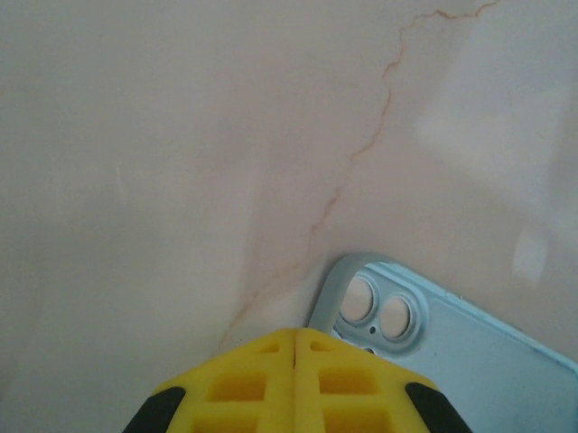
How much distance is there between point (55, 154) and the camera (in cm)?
8.0

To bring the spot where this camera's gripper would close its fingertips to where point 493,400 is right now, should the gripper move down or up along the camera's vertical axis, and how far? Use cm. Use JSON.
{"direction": "down", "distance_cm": 3.9}

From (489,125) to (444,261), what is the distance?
0.217 feet

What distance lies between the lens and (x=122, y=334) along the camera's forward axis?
0.084 meters

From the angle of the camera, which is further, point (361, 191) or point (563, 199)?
point (563, 199)

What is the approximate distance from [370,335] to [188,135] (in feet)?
0.272

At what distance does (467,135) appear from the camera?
14.7 cm

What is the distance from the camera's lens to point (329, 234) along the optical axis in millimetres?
112

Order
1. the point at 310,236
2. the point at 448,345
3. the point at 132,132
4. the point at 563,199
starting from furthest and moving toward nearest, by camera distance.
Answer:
the point at 563,199
the point at 448,345
the point at 310,236
the point at 132,132

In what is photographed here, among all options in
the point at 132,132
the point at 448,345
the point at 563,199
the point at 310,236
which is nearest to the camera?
the point at 132,132

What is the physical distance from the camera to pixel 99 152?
0.084m

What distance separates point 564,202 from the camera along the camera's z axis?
177 millimetres

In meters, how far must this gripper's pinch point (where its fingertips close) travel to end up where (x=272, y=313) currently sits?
0.012

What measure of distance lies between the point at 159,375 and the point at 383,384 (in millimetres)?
55

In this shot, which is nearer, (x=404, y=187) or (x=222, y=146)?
(x=222, y=146)

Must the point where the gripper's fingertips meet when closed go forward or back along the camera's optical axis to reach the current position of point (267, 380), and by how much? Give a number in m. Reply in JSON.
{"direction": "back", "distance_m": 0.025}

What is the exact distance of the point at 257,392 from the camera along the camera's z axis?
72 mm

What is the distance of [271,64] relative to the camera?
0.107 meters

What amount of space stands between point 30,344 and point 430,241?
124 millimetres

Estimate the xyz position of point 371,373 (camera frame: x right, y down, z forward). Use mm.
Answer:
(16, 31, 69)

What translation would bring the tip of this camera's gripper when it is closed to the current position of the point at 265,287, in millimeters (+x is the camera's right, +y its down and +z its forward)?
(-9, -15, 8)

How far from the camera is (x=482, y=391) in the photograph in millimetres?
138

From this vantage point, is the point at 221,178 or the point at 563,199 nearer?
the point at 221,178

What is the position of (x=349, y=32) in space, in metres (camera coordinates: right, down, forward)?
(0.021, -0.064, 0.122)

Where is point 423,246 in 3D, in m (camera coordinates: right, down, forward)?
(0.049, 0.011, 0.131)

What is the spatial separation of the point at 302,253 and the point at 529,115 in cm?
14.1
